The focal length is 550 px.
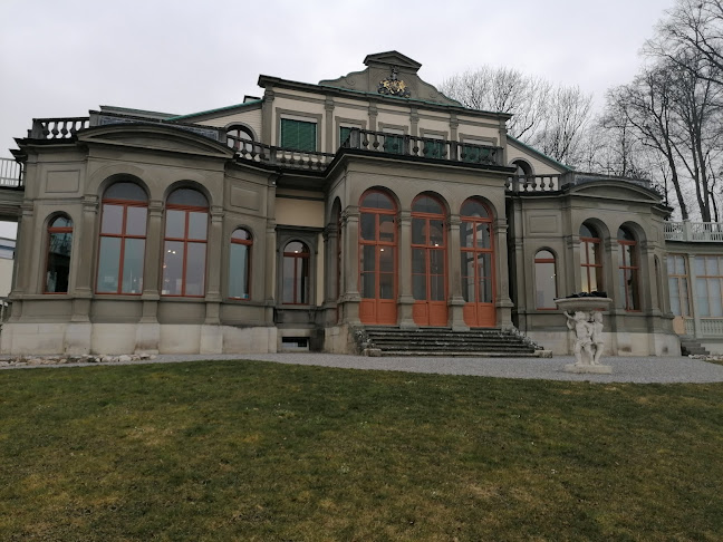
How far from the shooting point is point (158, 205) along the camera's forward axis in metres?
17.5

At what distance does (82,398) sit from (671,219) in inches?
1336

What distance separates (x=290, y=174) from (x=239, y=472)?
1585 centimetres

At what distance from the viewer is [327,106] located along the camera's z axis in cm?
2270

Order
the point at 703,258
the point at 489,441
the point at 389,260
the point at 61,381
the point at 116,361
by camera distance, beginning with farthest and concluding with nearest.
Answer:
the point at 703,258 > the point at 389,260 > the point at 116,361 > the point at 61,381 > the point at 489,441

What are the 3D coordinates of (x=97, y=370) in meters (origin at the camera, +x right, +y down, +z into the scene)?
(-5.37, 2.03, 11.14)

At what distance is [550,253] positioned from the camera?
881 inches

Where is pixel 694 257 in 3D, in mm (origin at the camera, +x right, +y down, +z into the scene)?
(16131, -676, 26500)

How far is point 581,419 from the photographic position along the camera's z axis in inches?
301

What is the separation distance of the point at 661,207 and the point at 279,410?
22266 millimetres

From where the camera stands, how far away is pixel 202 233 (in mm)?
18203

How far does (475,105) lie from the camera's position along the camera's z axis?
1393 inches

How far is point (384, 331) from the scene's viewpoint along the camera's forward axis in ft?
56.6

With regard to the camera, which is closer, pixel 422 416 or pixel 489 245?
pixel 422 416

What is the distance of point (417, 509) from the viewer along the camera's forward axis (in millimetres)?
4812

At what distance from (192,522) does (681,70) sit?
31.2 meters

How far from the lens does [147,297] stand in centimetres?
1683

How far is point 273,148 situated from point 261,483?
16.5 meters

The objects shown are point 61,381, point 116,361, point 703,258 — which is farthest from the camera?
point 703,258

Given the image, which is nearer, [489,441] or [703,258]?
[489,441]

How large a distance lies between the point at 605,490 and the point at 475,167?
1533 cm

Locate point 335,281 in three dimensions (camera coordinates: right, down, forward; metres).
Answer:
(-0.97, 0.39, 20.23)

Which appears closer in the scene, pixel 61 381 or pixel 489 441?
pixel 489 441
